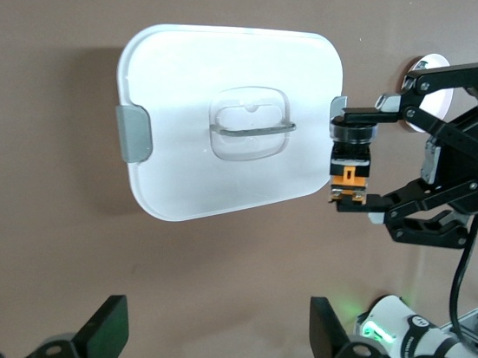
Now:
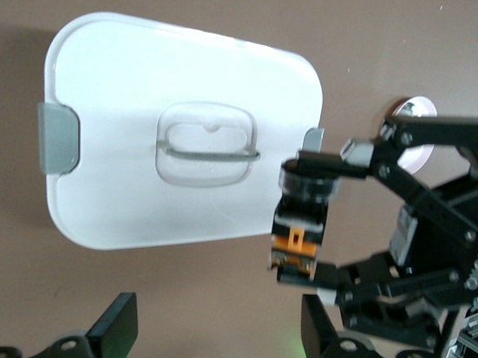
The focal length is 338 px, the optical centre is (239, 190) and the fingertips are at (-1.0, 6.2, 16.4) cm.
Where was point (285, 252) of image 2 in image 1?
[341, 186]
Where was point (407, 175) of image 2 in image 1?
[428, 114]
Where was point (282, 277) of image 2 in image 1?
[340, 208]
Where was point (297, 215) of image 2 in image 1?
[348, 156]
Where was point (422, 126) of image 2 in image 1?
[435, 74]
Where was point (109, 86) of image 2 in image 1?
[169, 84]
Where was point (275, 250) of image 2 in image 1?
[334, 186]
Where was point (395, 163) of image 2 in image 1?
[418, 106]
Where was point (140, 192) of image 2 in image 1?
[201, 169]
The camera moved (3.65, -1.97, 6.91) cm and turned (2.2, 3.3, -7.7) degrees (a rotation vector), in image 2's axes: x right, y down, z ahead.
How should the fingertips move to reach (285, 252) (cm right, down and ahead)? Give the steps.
Same point in image 1: (341, 186)
Lens distortion: small
Corrected for the turn = (341, 186) rotated by (-2.2, -3.3, 7.7) degrees = (319, 211)
Disparity in y = 211 − 252 = -41 px
Pixels from centre = 211 − 190 = 21 px
Depth = (focal length × move down − pixels from centre × move ahead) / disparity = (338 × (-1.97) − 21 × 6.91) / (-41) = (-665.86 − 145.11) / (-41) = -810.97 / (-41) = 19.8 cm
Right of the camera = (x − centre x) × depth / focal length = (285 − 239) × 19.8 / 338 = 2.7 cm
Down from the camera = (y − centre y) × depth / focal length = (252 − 190) × 19.8 / 338 = 3.6 cm
From the fingertips = (right, down, depth) − fingertips = (2.7, 3.6, 19.8) − (-1.0, 6.2, 16.4) = (3.7, -2.6, 3.4) cm
Between the fingers? no
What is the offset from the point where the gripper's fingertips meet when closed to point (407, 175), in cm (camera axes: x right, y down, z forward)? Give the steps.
Same point in image 1: (428, 114)
Lens distortion: small
Corrected for the turn = (428, 114) rotated by (-2.2, -3.3, 7.7) degrees = (409, 153)
Disparity in y = 153 − 175 = -22 px
Pixels from centre = 153 − 190 = -37 px
Depth = (focal length × move down − pixels from centre × move ahead) / disparity = (338 × (-1.97) − (-37) × 6.91) / (-22) = (-665.86 − (-255.67)) / (-22) = -410.19 / (-22) = 18.6 cm
Right of the camera = (x − centre x) × depth / focal length = (407 − 239) × 18.6 / 338 = 9.2 cm
Down from the camera = (y − centre y) × depth / focal length = (175 − 190) × 18.6 / 338 = -0.8 cm
From the fingertips = (right, down, depth) − fingertips = (9.2, -0.8, 18.6) − (-1.0, 6.2, 16.4) = (10.2, -7.0, 2.2) cm
Between the fingers? no
